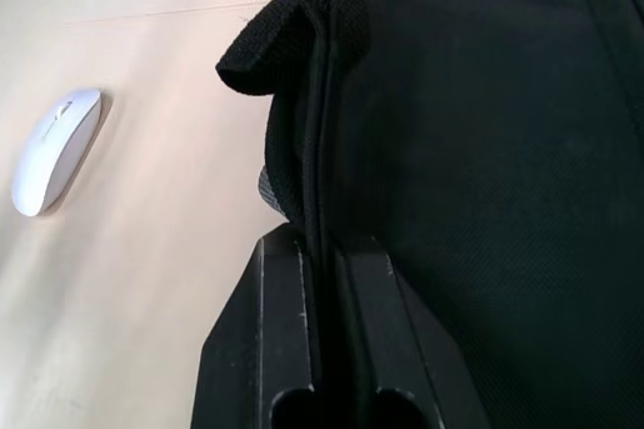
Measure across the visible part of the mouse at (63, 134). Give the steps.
Physical size ~ 10.3 cm
Edge pixels: (23, 214), (86, 89)
Size in the image = sqrt((86 - 23)**2 + (214 - 89)**2) = 140 px
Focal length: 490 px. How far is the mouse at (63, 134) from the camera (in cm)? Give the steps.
Depth = focal length * physical size / size in the image = 490 * 10.3 / 140 = 36.0 cm
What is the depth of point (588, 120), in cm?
10.9
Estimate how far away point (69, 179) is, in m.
0.344
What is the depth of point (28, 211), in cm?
33.8
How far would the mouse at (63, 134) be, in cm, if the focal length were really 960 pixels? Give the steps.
Depth = focal length * physical size / size in the image = 960 * 10.3 / 140 = 70.6 cm
